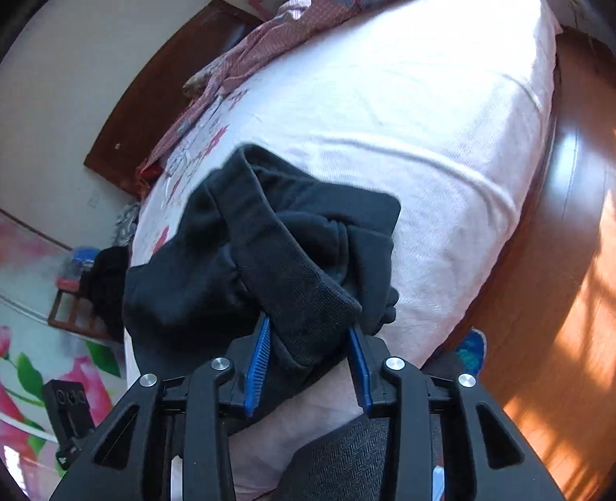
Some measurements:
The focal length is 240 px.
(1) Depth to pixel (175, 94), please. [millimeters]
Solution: Around 1399 millimeters.
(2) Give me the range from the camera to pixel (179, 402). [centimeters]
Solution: Around 5.9 centimeters.
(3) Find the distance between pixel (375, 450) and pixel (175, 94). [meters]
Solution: Around 2.144 meters.
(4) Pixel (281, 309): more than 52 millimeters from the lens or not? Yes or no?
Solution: Yes.
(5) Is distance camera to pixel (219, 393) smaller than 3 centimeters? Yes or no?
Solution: No.
